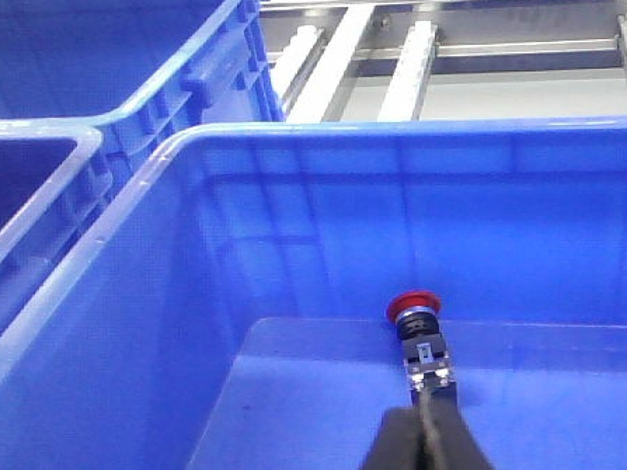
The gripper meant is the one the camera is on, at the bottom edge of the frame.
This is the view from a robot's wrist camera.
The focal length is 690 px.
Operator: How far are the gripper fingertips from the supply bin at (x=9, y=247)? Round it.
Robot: 32 centimetres
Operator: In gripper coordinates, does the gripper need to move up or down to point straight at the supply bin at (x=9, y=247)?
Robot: down
